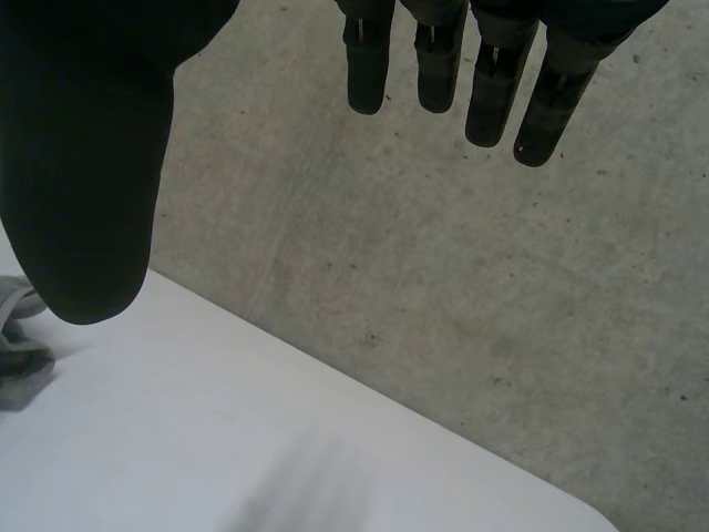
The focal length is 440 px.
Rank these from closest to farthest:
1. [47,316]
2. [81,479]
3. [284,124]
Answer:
1. [81,479]
2. [47,316]
3. [284,124]

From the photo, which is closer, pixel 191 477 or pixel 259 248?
pixel 191 477

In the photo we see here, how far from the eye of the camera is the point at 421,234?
67.1 centimetres

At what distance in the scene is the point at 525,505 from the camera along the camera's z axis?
587mm

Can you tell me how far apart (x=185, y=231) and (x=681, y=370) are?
798 mm

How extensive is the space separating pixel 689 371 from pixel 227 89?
2.675ft

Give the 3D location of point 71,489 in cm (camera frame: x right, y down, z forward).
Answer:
(-22.2, 18.1, 34.4)

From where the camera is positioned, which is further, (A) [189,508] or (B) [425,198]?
(B) [425,198]

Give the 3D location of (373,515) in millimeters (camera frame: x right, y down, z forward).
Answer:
(25, 270, 461)

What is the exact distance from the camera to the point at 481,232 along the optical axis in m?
0.651

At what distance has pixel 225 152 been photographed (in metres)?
0.729

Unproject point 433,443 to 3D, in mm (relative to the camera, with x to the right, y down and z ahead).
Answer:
(122, 266, 638)

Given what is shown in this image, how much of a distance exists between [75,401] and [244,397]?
0.616ft

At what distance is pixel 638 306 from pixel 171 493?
628 mm

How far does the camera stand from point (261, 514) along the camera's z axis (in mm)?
401

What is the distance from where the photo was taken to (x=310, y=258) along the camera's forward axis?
28.17 inches

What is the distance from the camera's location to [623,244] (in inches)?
23.99

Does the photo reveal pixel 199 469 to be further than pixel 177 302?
No

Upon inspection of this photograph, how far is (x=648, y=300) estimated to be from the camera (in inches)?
24.01

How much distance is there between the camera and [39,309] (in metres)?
0.513

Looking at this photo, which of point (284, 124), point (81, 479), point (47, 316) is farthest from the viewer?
point (284, 124)

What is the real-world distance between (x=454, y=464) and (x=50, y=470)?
48.6 cm

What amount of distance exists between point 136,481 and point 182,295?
0.398m
